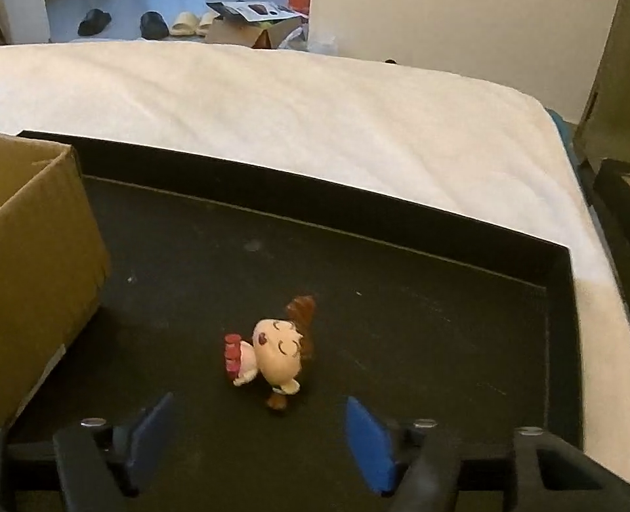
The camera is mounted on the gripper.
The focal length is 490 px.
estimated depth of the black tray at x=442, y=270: 28.9 cm
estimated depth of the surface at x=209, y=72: 46.8 cm
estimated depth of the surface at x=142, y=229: 29.7 cm
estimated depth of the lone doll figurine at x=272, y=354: 20.5 cm
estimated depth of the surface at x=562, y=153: 39.7 cm
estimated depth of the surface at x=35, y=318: 17.5 cm
